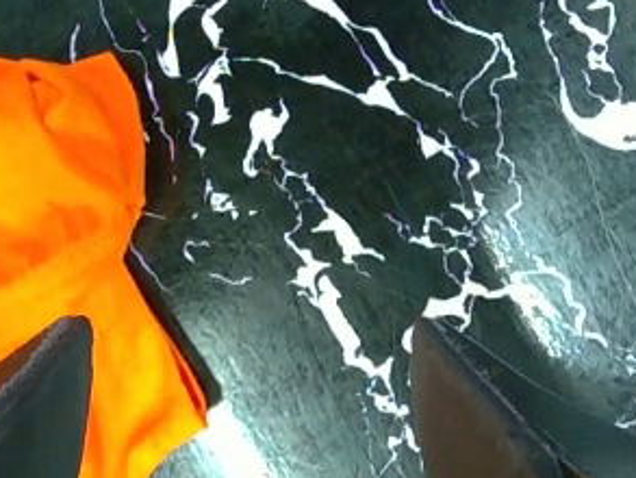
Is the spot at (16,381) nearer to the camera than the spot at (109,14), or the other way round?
The spot at (16,381)
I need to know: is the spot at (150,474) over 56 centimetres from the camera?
No
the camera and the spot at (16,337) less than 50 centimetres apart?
Yes
